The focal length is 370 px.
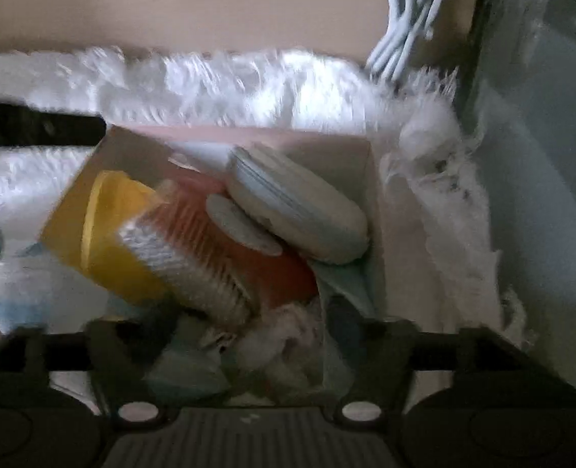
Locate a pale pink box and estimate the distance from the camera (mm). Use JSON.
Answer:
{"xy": [376, 193], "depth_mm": 219}

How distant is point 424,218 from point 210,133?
161 mm

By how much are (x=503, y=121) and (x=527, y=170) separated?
3.9 cm

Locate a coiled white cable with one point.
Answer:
[407,16]

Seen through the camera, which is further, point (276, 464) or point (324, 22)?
point (324, 22)

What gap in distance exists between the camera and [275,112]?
325 mm

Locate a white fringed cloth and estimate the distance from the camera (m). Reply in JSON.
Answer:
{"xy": [224, 86], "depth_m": 0.320}

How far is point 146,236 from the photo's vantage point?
0.174 meters

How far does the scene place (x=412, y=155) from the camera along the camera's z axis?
217mm

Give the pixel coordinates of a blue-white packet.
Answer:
(17,290)

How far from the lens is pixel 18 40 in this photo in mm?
277

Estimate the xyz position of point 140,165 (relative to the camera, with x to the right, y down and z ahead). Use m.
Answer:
(-0.110, -0.051, 0.265)

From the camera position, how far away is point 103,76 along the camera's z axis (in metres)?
0.295

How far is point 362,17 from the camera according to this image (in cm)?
28.9

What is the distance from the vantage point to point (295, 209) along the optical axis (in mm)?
211

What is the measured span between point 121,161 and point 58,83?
0.405 feet

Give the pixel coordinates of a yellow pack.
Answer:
(107, 234)

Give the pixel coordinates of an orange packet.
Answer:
(275,259)

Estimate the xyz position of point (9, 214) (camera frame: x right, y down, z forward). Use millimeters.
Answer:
(-252, -14, 280)

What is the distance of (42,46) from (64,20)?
40mm

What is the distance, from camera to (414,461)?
0.151ft

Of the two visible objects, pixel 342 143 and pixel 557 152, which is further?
pixel 342 143

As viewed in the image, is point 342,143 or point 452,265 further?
point 342,143
